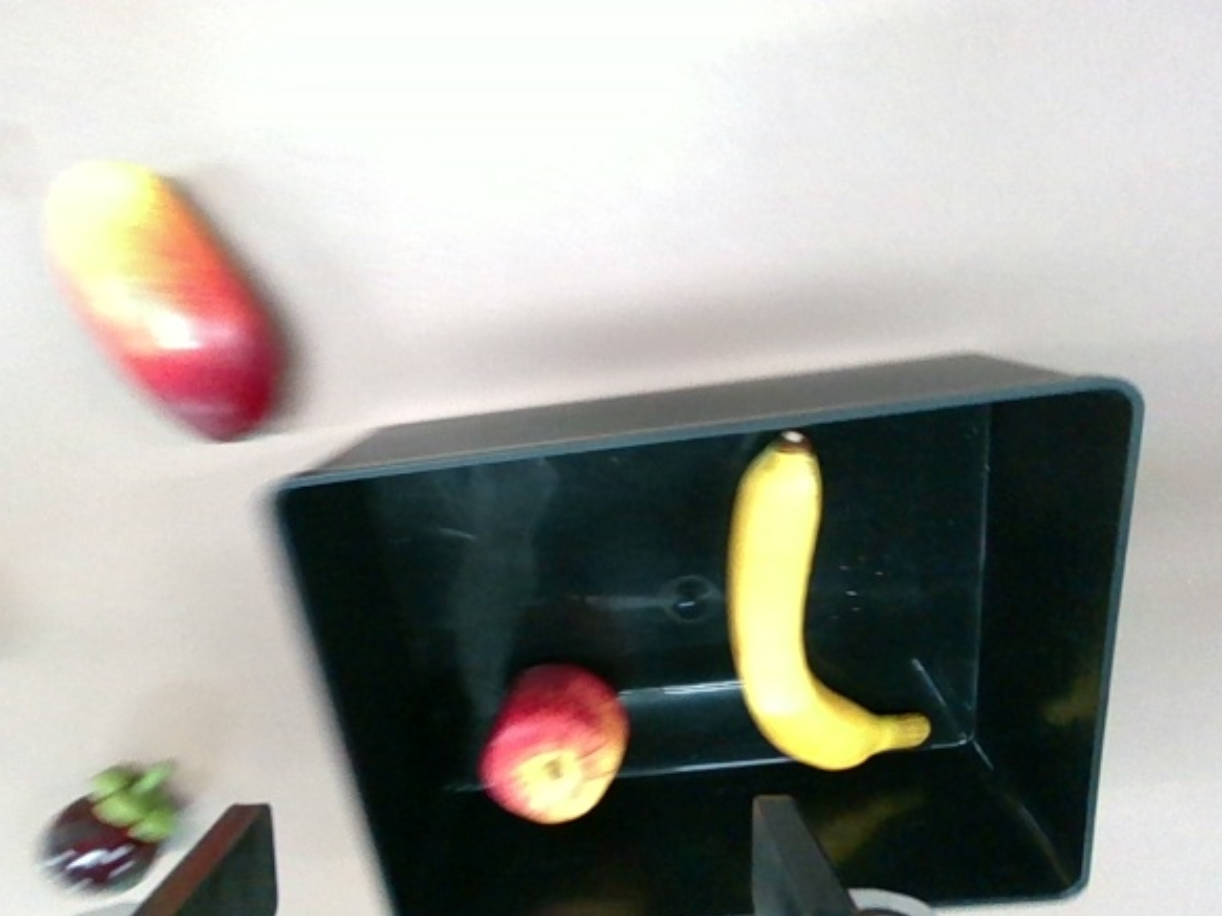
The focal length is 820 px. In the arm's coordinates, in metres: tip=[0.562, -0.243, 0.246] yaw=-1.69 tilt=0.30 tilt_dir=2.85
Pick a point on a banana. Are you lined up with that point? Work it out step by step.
Banana: pixel (789, 617)
Where the gripper would land: (575, 445)
Offset right in the picture ~ 0.104 m
Offset up in the picture ~ -0.077 m
Picture right, in the arm's axes = (cos(yaw), sin(yaw)) = (cos(-1.69), sin(-1.69)) = (-0.119, -0.993)
Picture up, in the arm's axes = (-sin(yaw), cos(yaw)) = (0.993, -0.119)
Move = offset right * picture right + offset up * picture up = 0.104 * (-0.119, -0.993) + (-0.077) * (0.993, -0.119) = (-0.089, -0.094) m
New position = tip + move = (0.562, -0.243) + (-0.089, -0.094) = (0.473, -0.337) m
Distance to move = sqrt((-0.089)**2 + (-0.094)**2) = 0.129 m
Lined up (within 0.02 m)? 0.129 >= 0.02, so no
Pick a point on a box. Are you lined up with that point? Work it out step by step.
Box: pixel (363, 692)
Where the gripper would land: (575, 445)
Offset right in the picture ~ -0.098 m
Offset up in the picture ~ -0.100 m
Picture right, in the arm's axes = (cos(yaw), sin(yaw)) = (cos(-1.69), sin(-1.69)) = (-0.119, -0.993)
Picture up, in the arm's axes = (-sin(yaw), cos(yaw)) = (0.993, -0.119)
Move = offset right * picture right + offset up * picture up = -0.098 * (-0.119, -0.993) + (-0.100) * (0.993, -0.119) = (-0.088, 0.109) m
New position = tip + move = (0.562, -0.243) + (-0.088, 0.109) = (0.474, -0.134) m
Distance to move = sqrt((-0.088)**2 + 0.109**2) = 0.140 m
Lined up (within 0.02 m)? 0.140 >= 0.02, so no
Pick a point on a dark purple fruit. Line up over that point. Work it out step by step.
Dark purple fruit: pixel (103, 831)
Where the gripper would land: (575, 445)
Offset right in the picture ~ -0.259 m
Offset up in the picture ~ -0.203 m
Picture right, in the arm's axes = (cos(yaw), sin(yaw)) = (cos(-1.69), sin(-1.69)) = (-0.119, -0.993)
Picture up, in the arm's axes = (-sin(yaw), cos(yaw)) = (0.993, -0.119)
Move = offset right * picture right + offset up * picture up = -0.259 * (-0.119, -0.993) + (-0.203) * (0.993, -0.119) = (-0.171, 0.281) m
New position = tip + move = (0.562, -0.243) + (-0.171, 0.281) = (0.391, 0.038) m
Distance to move = sqrt((-0.171)**2 + 0.281**2) = 0.329 m
Lined up to begin with (within 0.02 m)? 0.329 >= 0.02, so no
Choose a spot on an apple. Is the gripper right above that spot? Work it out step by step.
Apple: pixel (554, 743)
Where the gripper would land: (575, 445)
Offset right in the picture ~ -0.009 m
Offset up in the picture ~ -0.132 m
Picture right, in the arm's axes = (cos(yaw), sin(yaw)) = (cos(-1.69), sin(-1.69)) = (-0.119, -0.993)
Picture up, in the arm's axes = (-sin(yaw), cos(yaw)) = (0.993, -0.119)
Move = offset right * picture right + offset up * picture up = -0.009 * (-0.119, -0.993) + (-0.132) * (0.993, -0.119) = (-0.130, 0.025) m
New position = tip + move = (0.562, -0.243) + (-0.130, 0.025) = (0.432, -0.218) m
Distance to move = sqrt((-0.130)**2 + 0.025**2) = 0.132 m
Lined up (within 0.02 m)? 0.132 >= 0.02, so no
